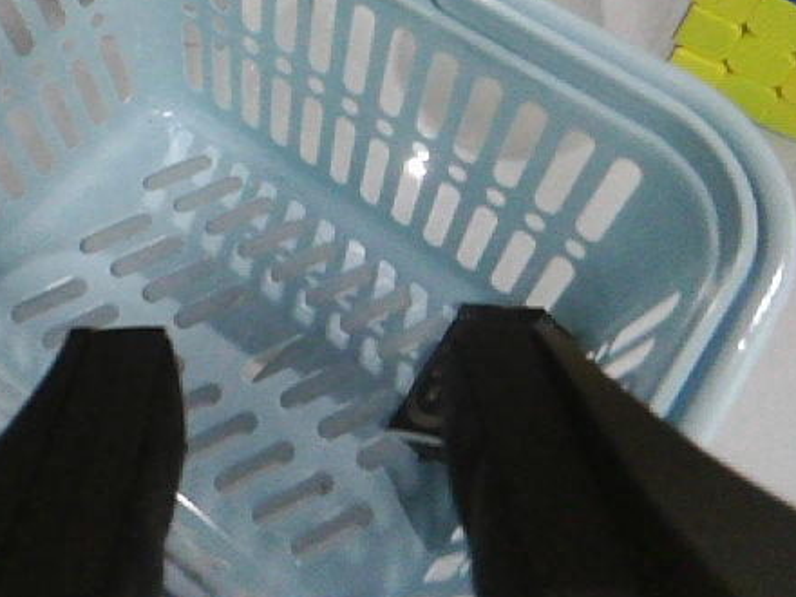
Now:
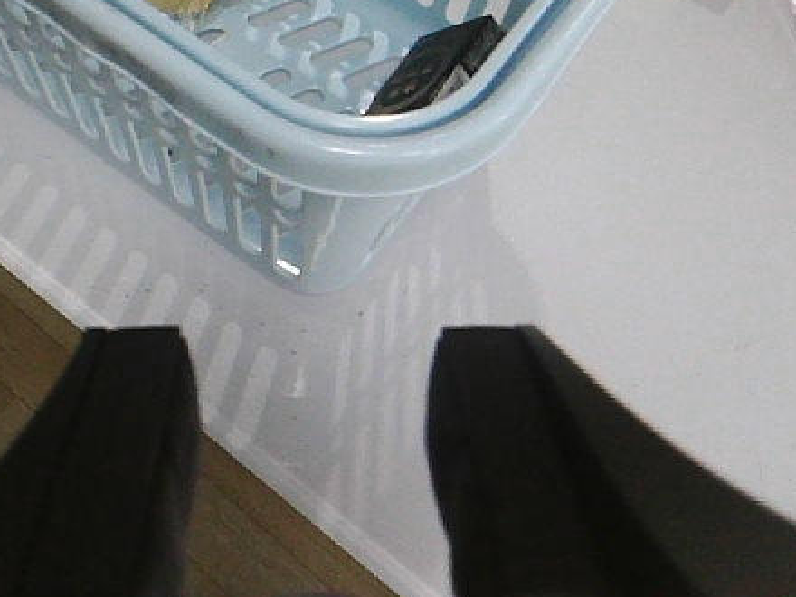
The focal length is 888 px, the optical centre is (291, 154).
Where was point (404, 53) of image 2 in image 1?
[447, 316]
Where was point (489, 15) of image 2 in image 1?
[541, 303]
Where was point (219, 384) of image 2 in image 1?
out of view
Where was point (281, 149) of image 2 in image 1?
out of view
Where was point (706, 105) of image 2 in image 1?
[793, 372]
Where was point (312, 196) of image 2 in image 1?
out of view
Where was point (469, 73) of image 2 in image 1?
hidden
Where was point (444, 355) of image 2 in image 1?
on the gripper
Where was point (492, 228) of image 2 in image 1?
hidden
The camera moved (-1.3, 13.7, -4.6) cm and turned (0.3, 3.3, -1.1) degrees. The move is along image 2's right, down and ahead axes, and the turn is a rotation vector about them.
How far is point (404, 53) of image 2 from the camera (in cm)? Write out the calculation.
In image 1: (447, 316)
Lens distortion: small
Without the rotation = (447, 316) rotated by (-0.3, -3.3, 1.1) degrees = (392, 322)
Disparity in y = 322 − 53 = 269 px
Pixels from centre = 322 − 154 = 168 px
Depth = (focal length × move down − pixels from centre × move ahead) ÷ disparity = (888 × 13.7 − 168 × (-4.6)) ÷ 269 = (12165.6 − (-772.8)) ÷ 269 = 12938.4 ÷ 269 = 48.1 cm
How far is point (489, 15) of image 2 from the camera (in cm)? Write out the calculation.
In image 1: (541, 303)
Lens distortion: small
Without the rotation = (541, 303) rotated by (-0.3, -3.3, 1.1) degrees = (484, 310)
Disparity in y = 310 − 15 = 295 px
Pixels from centre = 310 − 154 = 156 px
Depth = (focal length × move down − pixels from centre × move ahead) ÷ disparity = (888 × 13.7 − 156 × (-4.6)) ÷ 295 = (12165.6 − (-717.6)) ÷ 295 = 12883.2 ÷ 295 = 43.7 cm
